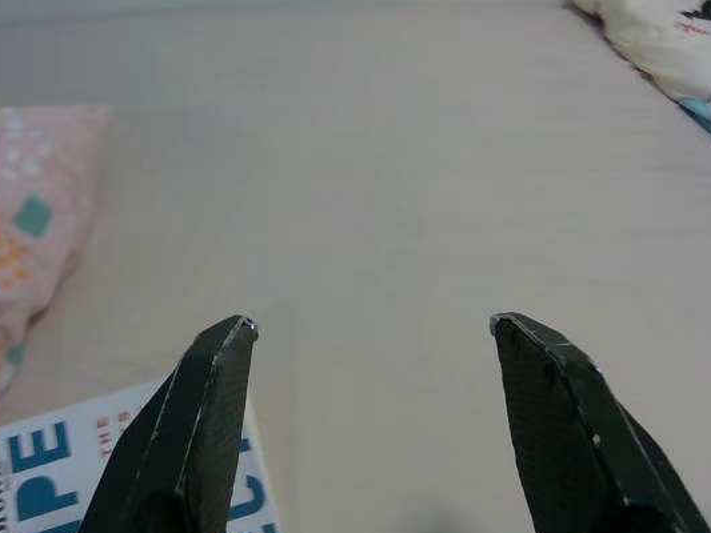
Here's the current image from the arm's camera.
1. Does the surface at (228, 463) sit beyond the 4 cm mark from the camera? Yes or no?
Yes.
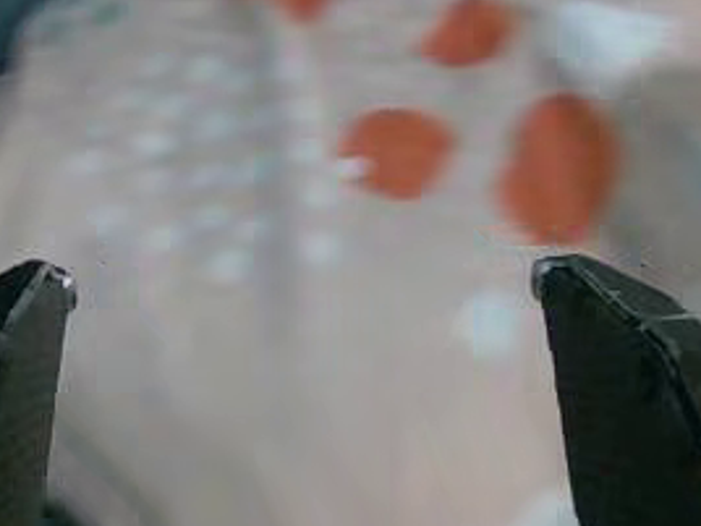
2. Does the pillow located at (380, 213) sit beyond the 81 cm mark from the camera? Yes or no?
No.
